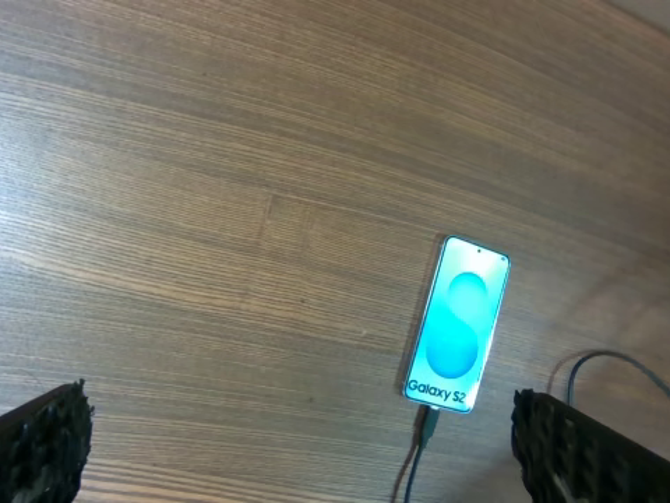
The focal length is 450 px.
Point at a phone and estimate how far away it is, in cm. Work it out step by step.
Pixel: (454, 340)
Edge pixels: (436, 407), (479, 245)
Apparent span = √((479 - 436)² + (407 - 245)²) = 168 px
Real span ≈ 14.6 cm
Distance from the camera = focal length × real span / apparent span = 450 × 14.6 / 168 = 39.1 cm
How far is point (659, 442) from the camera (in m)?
0.47
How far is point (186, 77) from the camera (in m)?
0.35
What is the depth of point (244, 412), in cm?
35.2
